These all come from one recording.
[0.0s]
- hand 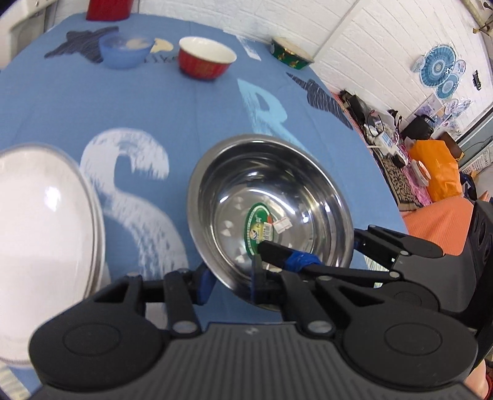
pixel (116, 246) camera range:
18 cm
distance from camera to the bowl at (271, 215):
21 cm
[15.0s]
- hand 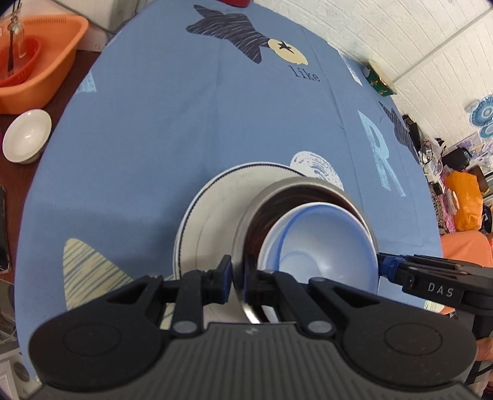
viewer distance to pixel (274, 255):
14 cm
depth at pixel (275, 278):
10 cm
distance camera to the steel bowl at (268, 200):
16 cm
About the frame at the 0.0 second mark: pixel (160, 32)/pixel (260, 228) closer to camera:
Pixel (260, 228)
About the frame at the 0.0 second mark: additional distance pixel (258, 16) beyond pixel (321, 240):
38 cm
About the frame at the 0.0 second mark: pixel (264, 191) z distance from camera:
21 cm
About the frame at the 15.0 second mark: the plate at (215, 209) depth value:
17 cm
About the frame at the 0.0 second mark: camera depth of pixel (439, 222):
68 cm
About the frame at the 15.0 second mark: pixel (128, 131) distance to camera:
20 cm
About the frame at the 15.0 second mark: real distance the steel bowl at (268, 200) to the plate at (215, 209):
4 cm
